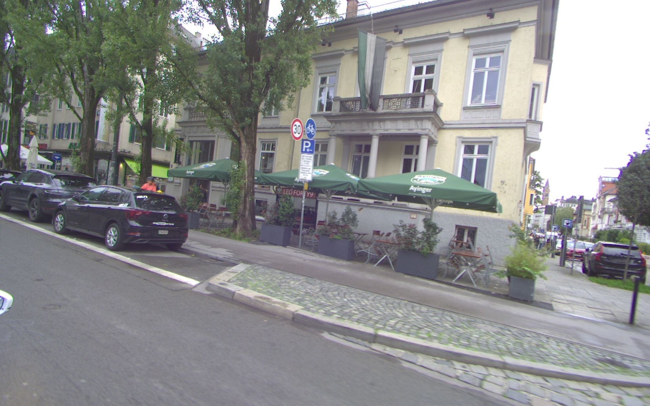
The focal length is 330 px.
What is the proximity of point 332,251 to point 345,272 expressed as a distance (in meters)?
1.95

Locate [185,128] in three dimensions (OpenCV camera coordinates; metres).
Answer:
(-9.40, -5.36, 22.25)

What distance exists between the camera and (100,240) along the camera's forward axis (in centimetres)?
862

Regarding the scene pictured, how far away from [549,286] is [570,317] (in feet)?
14.5

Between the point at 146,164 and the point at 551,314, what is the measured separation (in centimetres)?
1659

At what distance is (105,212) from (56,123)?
131 ft

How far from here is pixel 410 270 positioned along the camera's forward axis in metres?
8.58

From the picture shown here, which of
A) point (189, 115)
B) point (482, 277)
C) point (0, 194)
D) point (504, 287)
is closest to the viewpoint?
point (504, 287)

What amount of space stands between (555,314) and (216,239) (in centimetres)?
929

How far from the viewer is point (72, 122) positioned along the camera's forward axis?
35053mm

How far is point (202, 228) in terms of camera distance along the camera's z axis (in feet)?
44.2

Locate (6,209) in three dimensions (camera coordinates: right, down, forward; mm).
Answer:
(-11135, -68, 11623)

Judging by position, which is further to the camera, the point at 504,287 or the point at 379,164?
the point at 379,164

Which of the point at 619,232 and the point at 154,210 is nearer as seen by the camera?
the point at 154,210

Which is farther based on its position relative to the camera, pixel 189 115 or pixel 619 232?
pixel 619 232

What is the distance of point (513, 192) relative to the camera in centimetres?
1358

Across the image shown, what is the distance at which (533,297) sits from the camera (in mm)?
7283

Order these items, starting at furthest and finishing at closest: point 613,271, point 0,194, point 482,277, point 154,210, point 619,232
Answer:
point 619,232
point 613,271
point 0,194
point 482,277
point 154,210

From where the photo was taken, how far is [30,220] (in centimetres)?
1020

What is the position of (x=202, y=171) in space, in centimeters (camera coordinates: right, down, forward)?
(-484, -151, 1300)

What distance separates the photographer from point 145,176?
52.4ft

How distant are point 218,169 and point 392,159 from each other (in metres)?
8.25

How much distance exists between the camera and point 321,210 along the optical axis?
53.5ft
